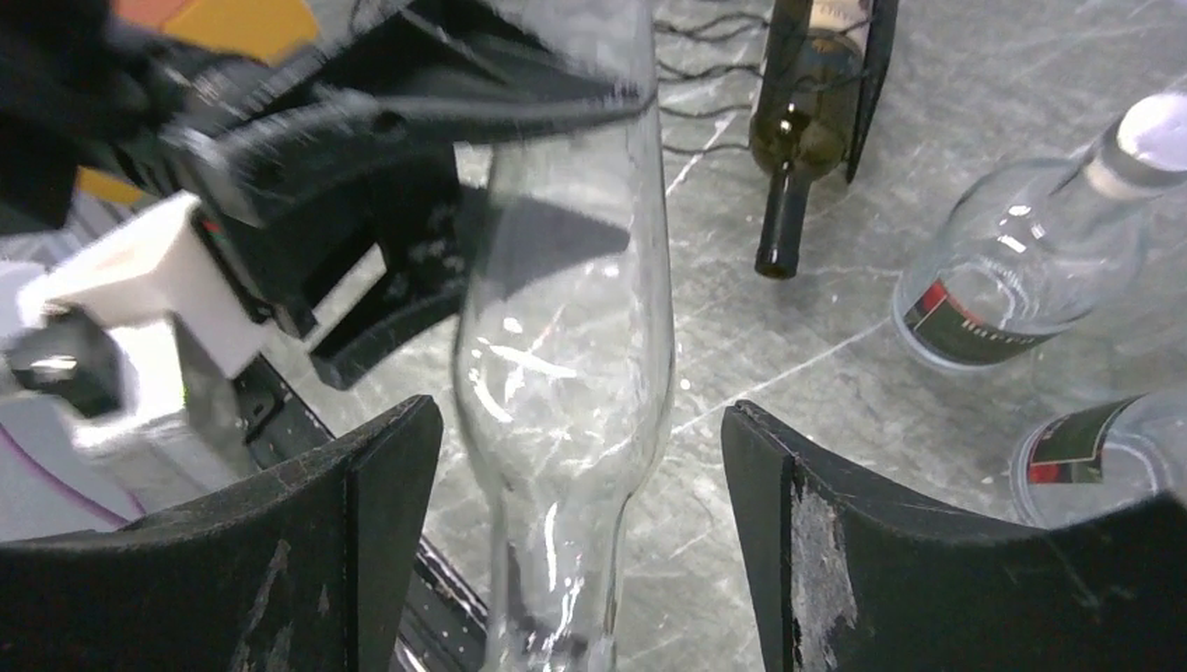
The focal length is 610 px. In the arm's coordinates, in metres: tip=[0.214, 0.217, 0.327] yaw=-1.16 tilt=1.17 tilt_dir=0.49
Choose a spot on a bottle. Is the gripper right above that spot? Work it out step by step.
Bottle: at (1036, 251)
Going straight down, the gripper lands at: (584, 412)
Offset right in the picture ≈ 0.193 m
Offset up in the picture ≈ 0.101 m
Picture right, in the arm's axes = (cos(yaw), sin(yaw)) = (cos(-1.16), sin(-1.16)) = (0.399, -0.917)
Picture up, in the arm's axes = (-sin(yaw), cos(yaw)) = (0.917, 0.399)
Move = offset right × picture right + offset up × picture up = 0.193 × (0.399, -0.917) + 0.101 × (0.917, 0.399) = (0.170, -0.137) m
New position = tip + move = (0.214, 0.217) + (0.170, -0.137) = (0.384, 0.080) m
Length of the move = √(0.170² + (-0.137)²) = 0.218 m
Lined up (within 0.02 m)? 0.218 ≥ 0.02, so no
